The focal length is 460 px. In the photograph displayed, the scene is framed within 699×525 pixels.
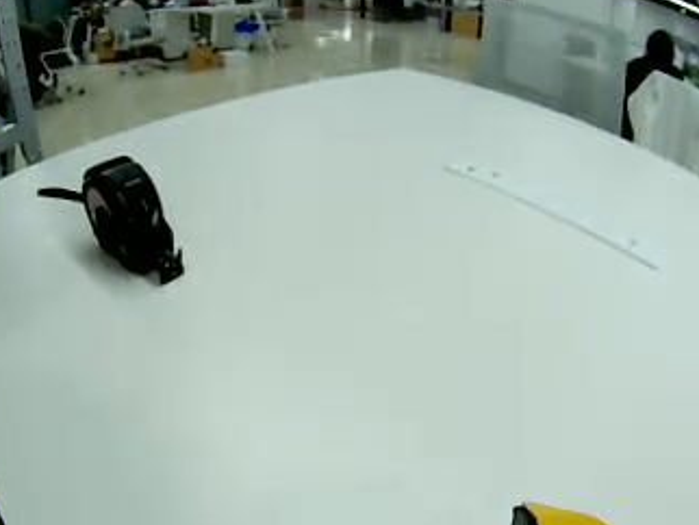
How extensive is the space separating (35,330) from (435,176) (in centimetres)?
41.7

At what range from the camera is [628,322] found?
1.088 feet

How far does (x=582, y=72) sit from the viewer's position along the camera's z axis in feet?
3.454

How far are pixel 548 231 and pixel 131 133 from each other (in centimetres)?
60.0

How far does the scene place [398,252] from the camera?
37.8cm

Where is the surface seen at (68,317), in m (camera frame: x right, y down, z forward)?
(-0.200, 0.040, 0.284)

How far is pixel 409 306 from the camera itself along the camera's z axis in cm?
32.5

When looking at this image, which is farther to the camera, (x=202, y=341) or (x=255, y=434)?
(x=202, y=341)

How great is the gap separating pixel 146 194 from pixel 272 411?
20.7 centimetres

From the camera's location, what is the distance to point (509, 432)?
0.245 meters

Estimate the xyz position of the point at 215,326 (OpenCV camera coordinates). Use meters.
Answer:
(-0.088, 0.043, 0.294)

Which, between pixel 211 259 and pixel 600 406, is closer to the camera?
pixel 600 406

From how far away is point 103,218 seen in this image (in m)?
0.347

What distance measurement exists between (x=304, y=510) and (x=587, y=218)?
42.3 centimetres

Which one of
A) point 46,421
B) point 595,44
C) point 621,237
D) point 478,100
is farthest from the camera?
point 595,44

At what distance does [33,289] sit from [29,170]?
0.338 metres

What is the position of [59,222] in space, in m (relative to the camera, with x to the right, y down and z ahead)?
(-0.295, -0.045, 0.405)

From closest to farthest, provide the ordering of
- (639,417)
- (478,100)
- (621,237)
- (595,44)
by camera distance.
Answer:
(639,417) < (621,237) < (478,100) < (595,44)

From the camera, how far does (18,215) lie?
41.4 cm

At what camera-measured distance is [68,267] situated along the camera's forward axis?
33.4 cm

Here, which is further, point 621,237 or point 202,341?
point 621,237

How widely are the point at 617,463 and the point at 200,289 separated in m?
0.309

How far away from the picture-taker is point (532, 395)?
0.268 meters
